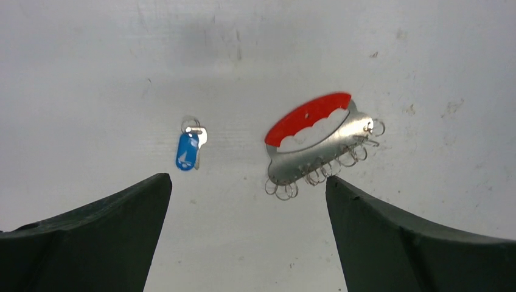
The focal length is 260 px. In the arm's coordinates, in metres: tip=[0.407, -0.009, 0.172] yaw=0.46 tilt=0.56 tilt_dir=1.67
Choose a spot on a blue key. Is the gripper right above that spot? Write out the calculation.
Blue key: pixel (190, 148)
Spot straight below the gripper: (222, 114)
Offset right in the image ≈ -0.040 m
Offset up in the image ≈ -0.037 m
Image right, in the arm's axes = (cos(yaw), sin(yaw)) = (cos(0.46), sin(0.46)) = (0.896, 0.444)
Image up, in the arm's axes = (-sin(yaw), cos(yaw)) = (-0.444, 0.896)
Move = offset right × image right + offset up × image up = -0.040 × (0.896, 0.444) + (-0.037) × (-0.444, 0.896) = (-0.019, -0.051) m
Target = tip + move = (0.407, -0.009) + (-0.019, -0.051) = (0.388, -0.060) m
Distance to move = √((-0.019)² + (-0.051)²) = 0.054 m
Lined up (within 0.02 m)? 0.054 ≥ 0.02, so no
